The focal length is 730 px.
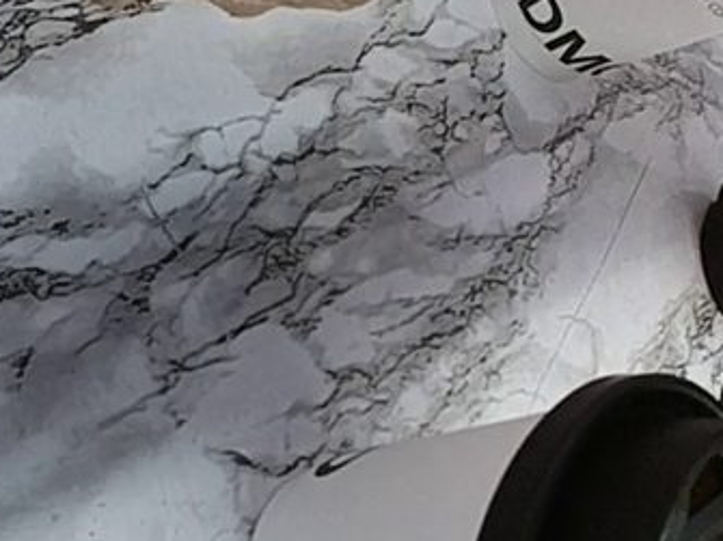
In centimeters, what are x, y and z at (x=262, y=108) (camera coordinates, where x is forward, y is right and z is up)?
(21.9, -3.0, 5.0)

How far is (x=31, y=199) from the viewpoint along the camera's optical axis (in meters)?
0.17

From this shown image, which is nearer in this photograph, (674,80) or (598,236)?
(598,236)

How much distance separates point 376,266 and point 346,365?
34 mm

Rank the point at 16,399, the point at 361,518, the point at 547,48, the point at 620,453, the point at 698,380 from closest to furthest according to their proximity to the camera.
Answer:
the point at 620,453 → the point at 361,518 → the point at 16,399 → the point at 547,48 → the point at 698,380

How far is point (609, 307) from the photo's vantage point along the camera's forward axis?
0.29 m

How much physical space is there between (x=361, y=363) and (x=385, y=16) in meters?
0.13

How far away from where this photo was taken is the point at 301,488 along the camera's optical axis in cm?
17.9

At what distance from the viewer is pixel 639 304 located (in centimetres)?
30.6

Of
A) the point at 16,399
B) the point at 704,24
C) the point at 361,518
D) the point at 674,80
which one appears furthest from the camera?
the point at 674,80

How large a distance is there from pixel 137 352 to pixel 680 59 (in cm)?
35.0

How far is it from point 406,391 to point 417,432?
0.01m

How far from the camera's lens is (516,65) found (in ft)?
0.96

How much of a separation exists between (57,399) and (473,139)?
6.84 inches

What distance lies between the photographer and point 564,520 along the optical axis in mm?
102

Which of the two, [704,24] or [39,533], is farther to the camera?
[704,24]

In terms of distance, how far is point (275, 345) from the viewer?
0.20m

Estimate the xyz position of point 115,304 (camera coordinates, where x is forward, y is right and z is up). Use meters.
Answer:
(0.181, -0.063, -0.008)

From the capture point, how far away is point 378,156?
0.24m

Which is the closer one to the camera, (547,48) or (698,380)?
(547,48)

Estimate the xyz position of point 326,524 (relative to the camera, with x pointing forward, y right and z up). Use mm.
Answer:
(151, -7, -55)

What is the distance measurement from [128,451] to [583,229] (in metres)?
0.20

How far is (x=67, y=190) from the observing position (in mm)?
180
